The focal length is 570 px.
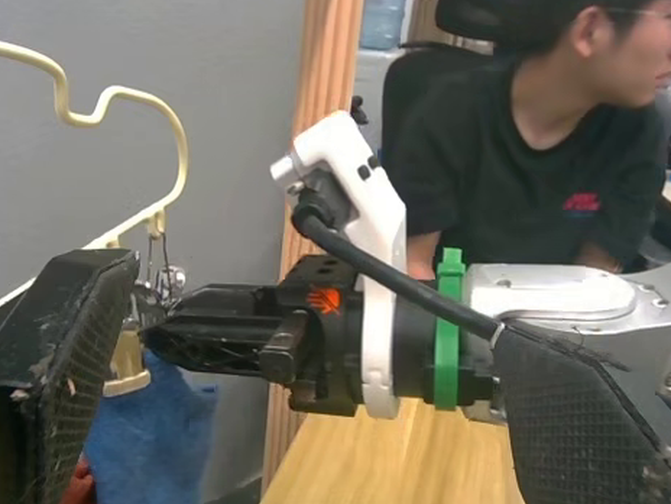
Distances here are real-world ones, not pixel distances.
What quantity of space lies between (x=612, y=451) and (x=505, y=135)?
0.873 metres

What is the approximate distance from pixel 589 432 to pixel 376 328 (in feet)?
0.449

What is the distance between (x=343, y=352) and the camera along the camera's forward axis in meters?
0.221

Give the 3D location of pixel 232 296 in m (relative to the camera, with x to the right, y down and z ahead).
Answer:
(-0.042, 0.018, 0.228)

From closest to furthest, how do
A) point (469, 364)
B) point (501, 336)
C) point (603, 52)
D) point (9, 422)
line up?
point (9, 422)
point (501, 336)
point (469, 364)
point (603, 52)

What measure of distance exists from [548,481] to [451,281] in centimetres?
14.8

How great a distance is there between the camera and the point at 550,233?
933mm

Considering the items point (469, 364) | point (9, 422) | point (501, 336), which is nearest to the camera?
point (9, 422)

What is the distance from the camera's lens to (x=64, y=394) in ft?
0.213

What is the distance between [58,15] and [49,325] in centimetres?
63.4

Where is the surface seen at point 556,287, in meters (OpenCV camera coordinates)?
(0.083, 0.014, 0.224)

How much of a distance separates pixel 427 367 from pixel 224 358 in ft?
0.251

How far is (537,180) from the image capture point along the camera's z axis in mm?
912

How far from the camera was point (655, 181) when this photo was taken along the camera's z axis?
3.097 ft

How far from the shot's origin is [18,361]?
61 mm

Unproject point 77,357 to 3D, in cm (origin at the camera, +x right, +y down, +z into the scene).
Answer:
(-3.2, 1.3, 6.8)

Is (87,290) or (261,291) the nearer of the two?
(87,290)

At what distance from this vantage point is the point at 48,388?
60 mm

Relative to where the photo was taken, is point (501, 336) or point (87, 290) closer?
point (87, 290)

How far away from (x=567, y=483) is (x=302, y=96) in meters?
0.601

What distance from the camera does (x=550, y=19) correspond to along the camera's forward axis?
813mm

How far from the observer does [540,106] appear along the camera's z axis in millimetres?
877
